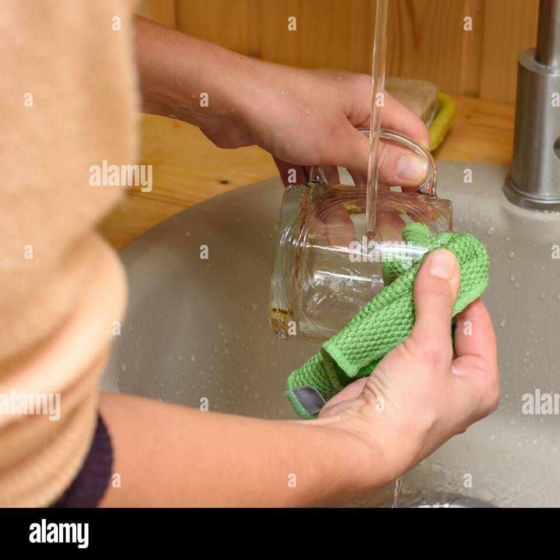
- width of the glass mug handle near (402,143) in scene: 3.9 centimeters
- the clear glass mug near (342,248) width, estimated: 7.3 centimeters
- real length of the clear glass mug near (342,248): 12.5 centimeters
